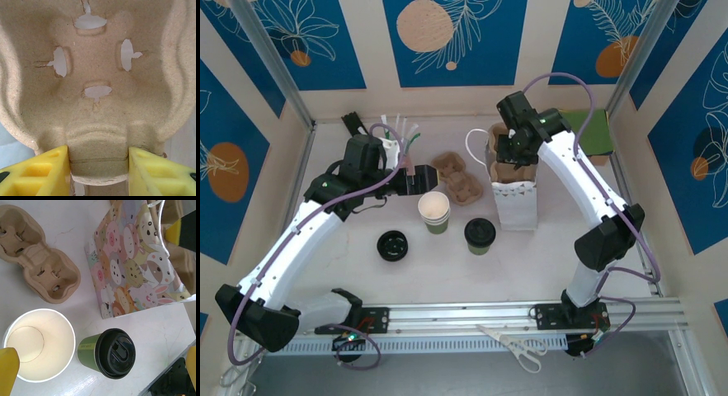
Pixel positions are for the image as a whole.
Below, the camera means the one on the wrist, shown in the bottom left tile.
the cup tray at (27,251) left/right from fingers: Left 14.1 cm
the cup tray at (27,251) distance along gripper axis: 25.1 cm
